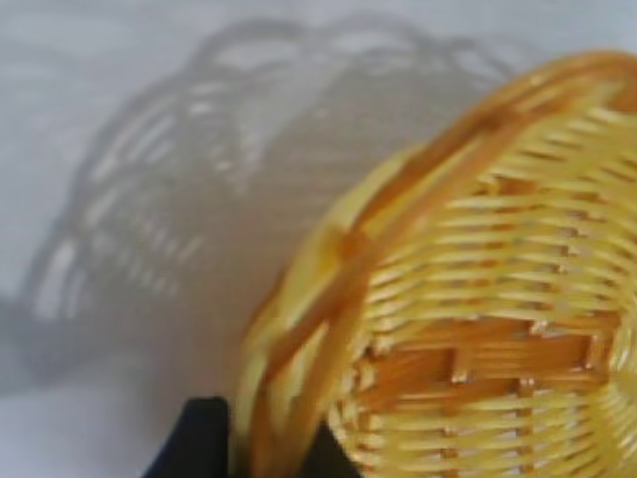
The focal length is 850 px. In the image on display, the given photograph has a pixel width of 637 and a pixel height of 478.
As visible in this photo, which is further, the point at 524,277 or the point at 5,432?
the point at 524,277

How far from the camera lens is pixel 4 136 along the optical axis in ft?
0.428

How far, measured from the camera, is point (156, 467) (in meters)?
0.097

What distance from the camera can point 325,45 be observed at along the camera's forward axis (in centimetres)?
17.5

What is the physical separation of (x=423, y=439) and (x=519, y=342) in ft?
0.098

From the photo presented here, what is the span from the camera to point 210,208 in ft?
0.527

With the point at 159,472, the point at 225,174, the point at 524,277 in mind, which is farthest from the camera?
the point at 524,277

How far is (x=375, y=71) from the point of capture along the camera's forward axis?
187 mm

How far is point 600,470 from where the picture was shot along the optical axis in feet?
0.656

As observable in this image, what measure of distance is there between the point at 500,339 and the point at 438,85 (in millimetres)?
61

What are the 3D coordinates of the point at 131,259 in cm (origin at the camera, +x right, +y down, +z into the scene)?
(-3.3, 0.4, 15.0)

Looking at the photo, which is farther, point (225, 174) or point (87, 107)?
point (225, 174)

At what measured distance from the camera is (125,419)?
15.3 centimetres

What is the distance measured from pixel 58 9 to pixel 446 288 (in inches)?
3.60

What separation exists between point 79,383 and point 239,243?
0.138ft

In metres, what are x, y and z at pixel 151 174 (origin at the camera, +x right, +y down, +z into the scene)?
(-0.030, -0.012, 0.150)

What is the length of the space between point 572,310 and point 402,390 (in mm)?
45

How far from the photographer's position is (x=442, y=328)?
0.177m

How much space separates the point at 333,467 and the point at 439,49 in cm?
12.7

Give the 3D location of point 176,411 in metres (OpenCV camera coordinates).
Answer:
(-0.028, 0.034, 0.162)

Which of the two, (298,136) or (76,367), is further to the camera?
(298,136)

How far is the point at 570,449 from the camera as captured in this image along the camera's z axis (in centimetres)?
19.6

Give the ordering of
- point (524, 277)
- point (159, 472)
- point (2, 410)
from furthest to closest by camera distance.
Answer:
point (524, 277) → point (2, 410) → point (159, 472)
